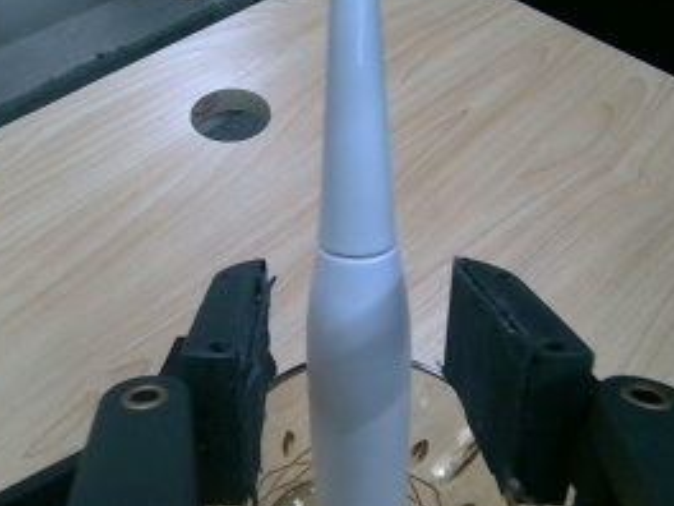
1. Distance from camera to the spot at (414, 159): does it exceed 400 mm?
No.
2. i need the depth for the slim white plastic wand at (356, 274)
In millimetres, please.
90 mm.
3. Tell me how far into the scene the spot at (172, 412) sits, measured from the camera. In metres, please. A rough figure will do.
0.06 m.
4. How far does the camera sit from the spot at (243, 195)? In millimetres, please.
304 mm.
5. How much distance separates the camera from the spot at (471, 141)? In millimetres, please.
343 mm.
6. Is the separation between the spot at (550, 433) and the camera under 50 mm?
No.
